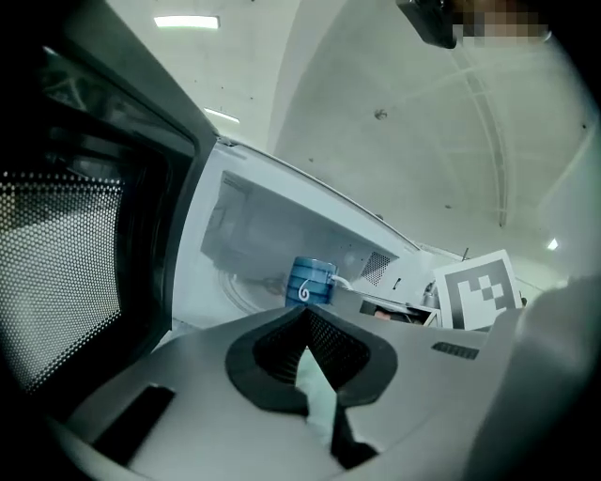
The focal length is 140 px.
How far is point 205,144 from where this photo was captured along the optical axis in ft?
0.30

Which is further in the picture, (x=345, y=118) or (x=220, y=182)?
(x=345, y=118)

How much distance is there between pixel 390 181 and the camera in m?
3.80

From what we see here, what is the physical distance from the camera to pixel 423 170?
8.694 feet

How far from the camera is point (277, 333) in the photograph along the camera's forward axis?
2.86 inches

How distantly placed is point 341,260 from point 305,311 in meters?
0.27

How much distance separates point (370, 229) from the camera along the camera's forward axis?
180 mm

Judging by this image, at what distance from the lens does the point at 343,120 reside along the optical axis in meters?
2.47

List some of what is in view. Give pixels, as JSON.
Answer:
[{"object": "cup", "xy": [309, 279]}]

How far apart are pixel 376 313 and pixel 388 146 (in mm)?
3793

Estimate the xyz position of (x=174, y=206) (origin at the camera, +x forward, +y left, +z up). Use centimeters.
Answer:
(9.2, 10.5, 2.6)

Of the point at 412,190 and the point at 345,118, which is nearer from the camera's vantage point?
the point at 345,118

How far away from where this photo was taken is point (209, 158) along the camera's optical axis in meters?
0.12

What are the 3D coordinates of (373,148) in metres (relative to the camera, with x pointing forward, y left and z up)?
(2.923, -1.729, 2.189)

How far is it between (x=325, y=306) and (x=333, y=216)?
102mm

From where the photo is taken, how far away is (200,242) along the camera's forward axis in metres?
0.14

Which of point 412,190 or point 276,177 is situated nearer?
point 276,177

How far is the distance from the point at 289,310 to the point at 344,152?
4.36 meters
